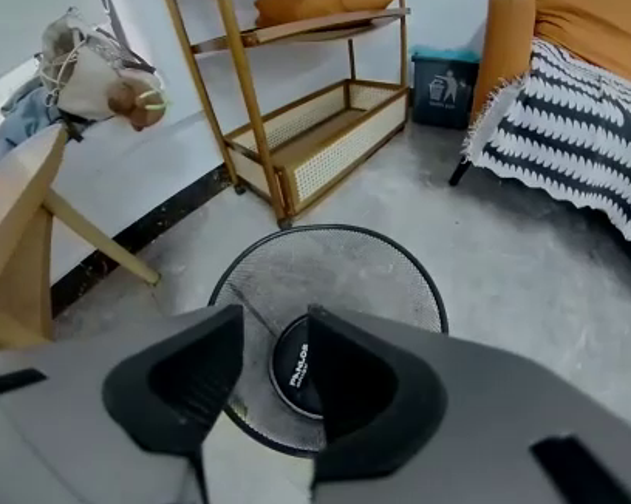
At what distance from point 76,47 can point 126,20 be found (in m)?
0.260

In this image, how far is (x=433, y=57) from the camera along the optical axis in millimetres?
652

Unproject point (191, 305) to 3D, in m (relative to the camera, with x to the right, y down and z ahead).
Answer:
(-0.293, 0.140, 0.524)

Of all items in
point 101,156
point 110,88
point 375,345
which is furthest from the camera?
point 101,156

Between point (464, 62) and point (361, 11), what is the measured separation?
1.586 feet

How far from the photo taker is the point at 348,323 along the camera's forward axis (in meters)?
0.102

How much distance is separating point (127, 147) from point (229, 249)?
38.1 centimetres

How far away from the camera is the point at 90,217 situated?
445 mm

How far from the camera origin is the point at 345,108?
3.055 ft

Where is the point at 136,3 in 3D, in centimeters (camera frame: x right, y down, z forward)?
(-37.1, -51.8, 22.8)

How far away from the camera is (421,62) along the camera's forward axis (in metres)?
0.682

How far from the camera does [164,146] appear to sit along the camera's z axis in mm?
498

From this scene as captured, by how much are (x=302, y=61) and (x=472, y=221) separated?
2.540 feet

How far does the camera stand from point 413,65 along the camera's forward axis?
2.316 ft

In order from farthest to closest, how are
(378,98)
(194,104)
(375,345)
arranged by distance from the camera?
(378,98), (194,104), (375,345)

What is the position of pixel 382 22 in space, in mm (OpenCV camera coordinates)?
(215, -599, 445)

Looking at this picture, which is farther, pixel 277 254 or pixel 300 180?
pixel 300 180

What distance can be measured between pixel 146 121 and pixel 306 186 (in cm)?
39.9

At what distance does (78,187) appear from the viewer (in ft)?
1.242

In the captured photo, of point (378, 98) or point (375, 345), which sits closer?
point (375, 345)

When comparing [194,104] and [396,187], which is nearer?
[194,104]

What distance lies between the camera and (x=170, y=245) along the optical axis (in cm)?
63.4

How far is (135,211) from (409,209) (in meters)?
0.773
